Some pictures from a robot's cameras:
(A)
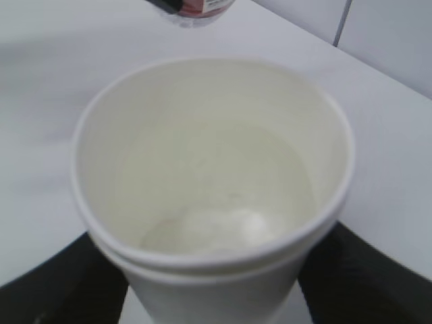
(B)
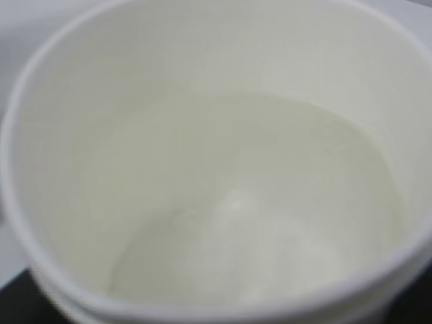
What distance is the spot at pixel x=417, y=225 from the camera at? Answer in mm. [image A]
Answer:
It's roughly 227 millimeters from the lens.
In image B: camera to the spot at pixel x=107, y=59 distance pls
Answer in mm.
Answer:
99 millimeters from the camera.
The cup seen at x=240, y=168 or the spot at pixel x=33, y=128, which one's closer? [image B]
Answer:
The spot at pixel x=33, y=128 is in front.
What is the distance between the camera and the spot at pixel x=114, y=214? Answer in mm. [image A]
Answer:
Depth: 99 millimeters.
